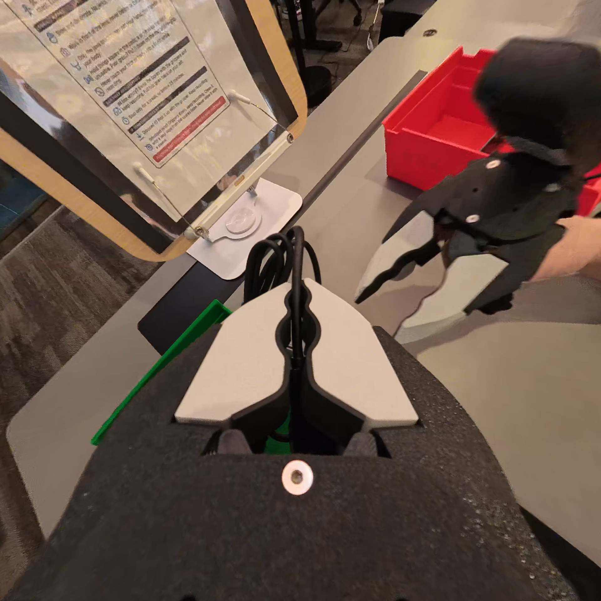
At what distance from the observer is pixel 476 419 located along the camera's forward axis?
0.299 m

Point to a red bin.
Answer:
(435, 130)

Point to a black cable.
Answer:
[298, 255]

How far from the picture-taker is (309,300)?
11.1 centimetres

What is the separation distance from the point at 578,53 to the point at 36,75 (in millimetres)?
369

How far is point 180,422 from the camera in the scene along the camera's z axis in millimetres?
63

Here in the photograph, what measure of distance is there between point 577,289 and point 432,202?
29.3cm

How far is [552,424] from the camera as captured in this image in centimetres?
28.2

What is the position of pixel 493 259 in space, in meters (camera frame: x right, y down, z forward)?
(0.129, -0.028, 0.169)

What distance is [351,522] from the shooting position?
0.043 meters

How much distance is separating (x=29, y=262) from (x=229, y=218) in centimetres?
229.3

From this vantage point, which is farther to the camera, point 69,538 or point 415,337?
point 415,337

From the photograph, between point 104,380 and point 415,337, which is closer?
point 415,337

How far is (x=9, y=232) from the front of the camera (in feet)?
6.852

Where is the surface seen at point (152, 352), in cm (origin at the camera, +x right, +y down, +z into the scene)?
(-25.6, 9.0, 43.6)

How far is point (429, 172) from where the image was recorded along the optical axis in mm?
405

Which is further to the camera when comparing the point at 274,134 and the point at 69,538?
the point at 274,134

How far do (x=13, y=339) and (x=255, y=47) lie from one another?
221.5 centimetres

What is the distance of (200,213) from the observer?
33.5 cm
